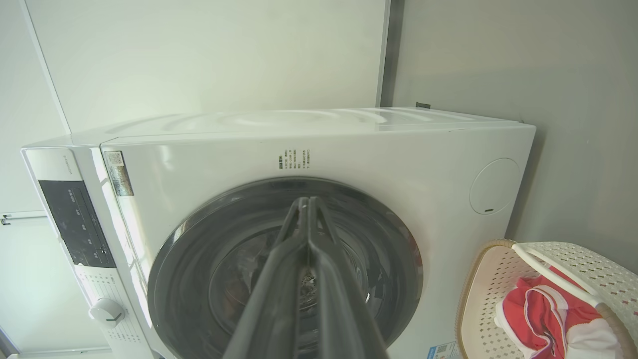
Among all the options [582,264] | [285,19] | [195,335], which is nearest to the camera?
[582,264]

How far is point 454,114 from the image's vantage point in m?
0.637

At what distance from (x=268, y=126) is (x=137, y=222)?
0.895 ft

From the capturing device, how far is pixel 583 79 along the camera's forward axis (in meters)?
0.374

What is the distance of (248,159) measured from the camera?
1.257ft

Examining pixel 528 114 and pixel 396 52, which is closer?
pixel 528 114

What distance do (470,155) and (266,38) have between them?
769 millimetres

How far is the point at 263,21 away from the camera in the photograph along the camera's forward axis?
0.817m

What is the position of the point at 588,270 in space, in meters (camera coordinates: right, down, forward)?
(0.354, 0.093, 0.307)

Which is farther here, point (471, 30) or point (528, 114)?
point (471, 30)

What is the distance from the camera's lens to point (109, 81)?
2.621ft

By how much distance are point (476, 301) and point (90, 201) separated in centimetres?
71.4

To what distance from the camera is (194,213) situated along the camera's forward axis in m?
0.384

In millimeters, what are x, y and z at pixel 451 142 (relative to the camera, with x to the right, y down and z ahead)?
(228, -98, 423)

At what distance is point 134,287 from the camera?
1.479 feet

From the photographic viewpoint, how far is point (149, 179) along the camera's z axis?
37.4 centimetres

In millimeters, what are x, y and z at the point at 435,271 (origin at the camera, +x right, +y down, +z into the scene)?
(245, 152, 515)

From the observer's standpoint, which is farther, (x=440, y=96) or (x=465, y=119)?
(x=440, y=96)

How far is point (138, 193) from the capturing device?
38.2 cm

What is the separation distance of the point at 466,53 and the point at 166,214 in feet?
2.577

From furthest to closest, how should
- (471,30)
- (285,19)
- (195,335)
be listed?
(285,19), (471,30), (195,335)

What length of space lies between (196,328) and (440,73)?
0.907m

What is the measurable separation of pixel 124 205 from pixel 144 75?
0.661m
